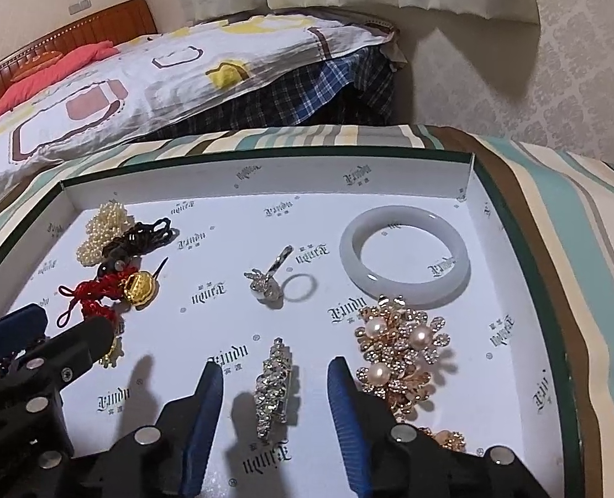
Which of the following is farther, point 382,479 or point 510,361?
point 510,361

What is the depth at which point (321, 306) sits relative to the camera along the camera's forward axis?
158mm

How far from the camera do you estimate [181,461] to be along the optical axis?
6.2 centimetres

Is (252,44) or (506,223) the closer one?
(506,223)

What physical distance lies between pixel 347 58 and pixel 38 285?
2.411 ft

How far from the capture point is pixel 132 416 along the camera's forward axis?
0.120 m

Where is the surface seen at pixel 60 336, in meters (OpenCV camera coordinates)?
(-0.092, 0.031, 0.099)

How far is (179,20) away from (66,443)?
238.2cm

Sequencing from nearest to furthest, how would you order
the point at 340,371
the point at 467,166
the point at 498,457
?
the point at 498,457, the point at 340,371, the point at 467,166

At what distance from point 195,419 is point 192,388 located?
0.192 feet

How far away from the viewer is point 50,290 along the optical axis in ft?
0.601

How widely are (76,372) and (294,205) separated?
161mm

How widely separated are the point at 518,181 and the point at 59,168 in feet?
1.760

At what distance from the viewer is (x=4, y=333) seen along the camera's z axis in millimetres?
110

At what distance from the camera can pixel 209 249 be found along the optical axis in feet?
0.641

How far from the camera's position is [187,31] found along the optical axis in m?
1.153

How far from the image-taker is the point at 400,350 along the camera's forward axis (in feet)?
0.400

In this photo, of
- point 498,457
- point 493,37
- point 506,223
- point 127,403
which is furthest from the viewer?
point 493,37

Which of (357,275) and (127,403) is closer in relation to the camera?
(127,403)

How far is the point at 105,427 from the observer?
115 mm

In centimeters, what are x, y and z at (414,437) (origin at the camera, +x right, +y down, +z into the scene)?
(2.8, 4.6, 7.2)

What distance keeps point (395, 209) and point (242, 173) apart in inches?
4.03

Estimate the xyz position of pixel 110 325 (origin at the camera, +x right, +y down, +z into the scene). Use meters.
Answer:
(-0.086, 0.032, 0.127)
